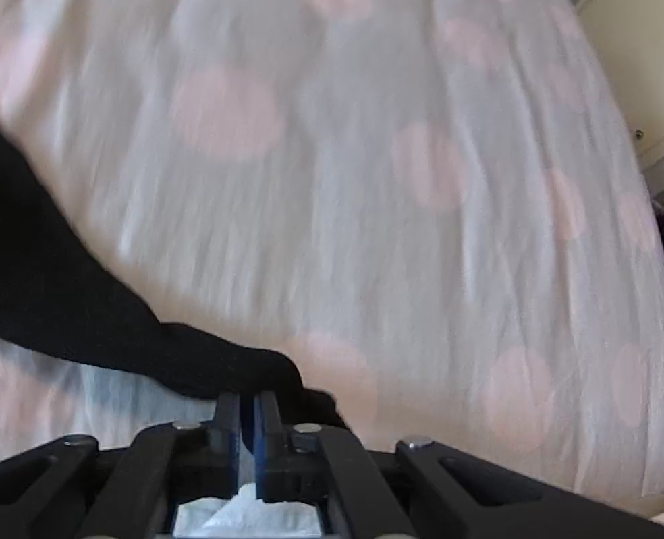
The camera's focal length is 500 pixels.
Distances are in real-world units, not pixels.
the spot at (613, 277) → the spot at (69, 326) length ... 451 mm
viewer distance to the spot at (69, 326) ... 221 mm
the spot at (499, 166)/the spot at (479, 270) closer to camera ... the spot at (479, 270)
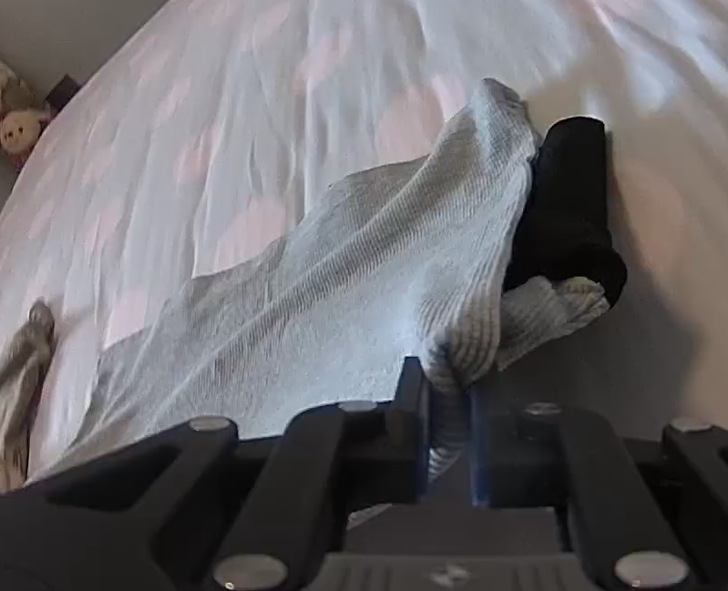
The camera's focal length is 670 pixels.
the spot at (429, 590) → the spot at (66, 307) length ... 673 mm
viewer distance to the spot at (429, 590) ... 59 mm
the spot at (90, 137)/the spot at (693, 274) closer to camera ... the spot at (693, 274)
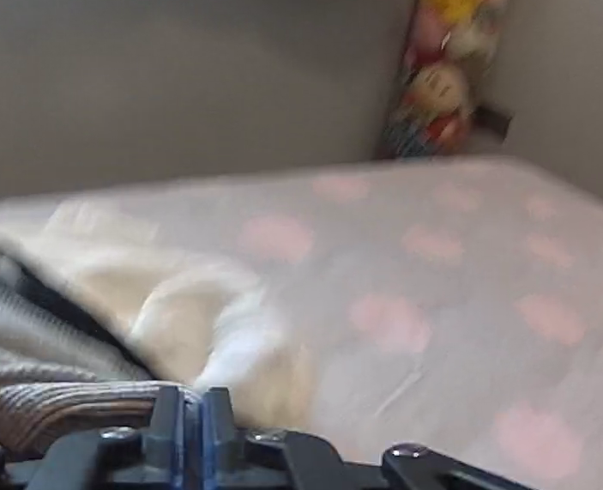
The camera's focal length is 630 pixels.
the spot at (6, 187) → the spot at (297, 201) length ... 898 mm
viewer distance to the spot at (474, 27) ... 1840 mm
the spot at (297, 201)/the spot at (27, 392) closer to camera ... the spot at (27, 392)
